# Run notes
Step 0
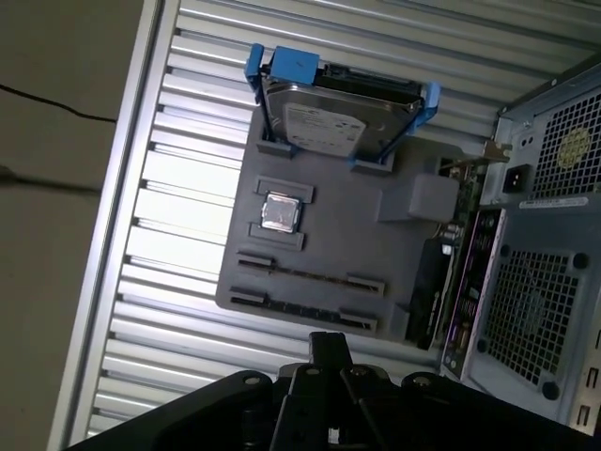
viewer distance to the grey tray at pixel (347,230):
36.8 centimetres.
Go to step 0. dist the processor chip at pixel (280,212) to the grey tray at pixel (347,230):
7.0 centimetres.
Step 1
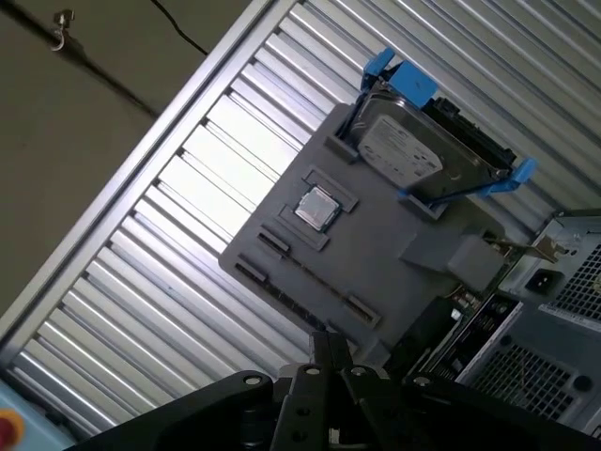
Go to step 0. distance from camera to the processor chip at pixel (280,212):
35.6 centimetres.
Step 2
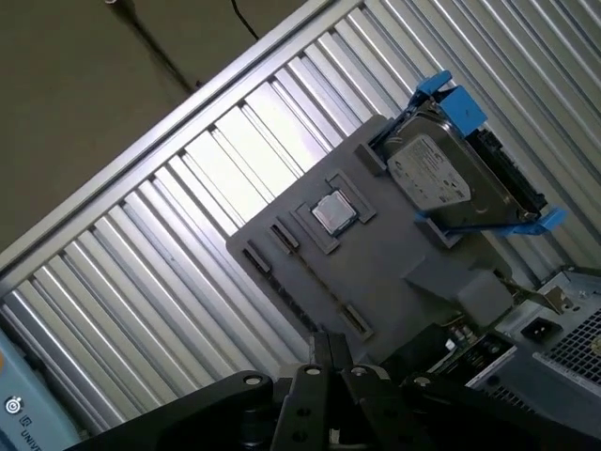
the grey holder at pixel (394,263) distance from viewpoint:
37.0 centimetres.
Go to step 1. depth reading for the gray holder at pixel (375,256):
36.9 centimetres.
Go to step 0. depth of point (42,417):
119.6 centimetres.
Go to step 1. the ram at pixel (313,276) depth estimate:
36.8 centimetres.
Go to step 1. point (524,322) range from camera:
30.6 centimetres.
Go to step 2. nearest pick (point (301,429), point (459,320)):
Point (301,429).
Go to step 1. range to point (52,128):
111.6 centimetres.
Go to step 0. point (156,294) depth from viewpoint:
37.4 centimetres.
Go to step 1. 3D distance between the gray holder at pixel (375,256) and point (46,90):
121.0 centimetres.
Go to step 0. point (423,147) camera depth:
37.2 centimetres.
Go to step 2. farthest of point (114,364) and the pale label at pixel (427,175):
Point (114,364).
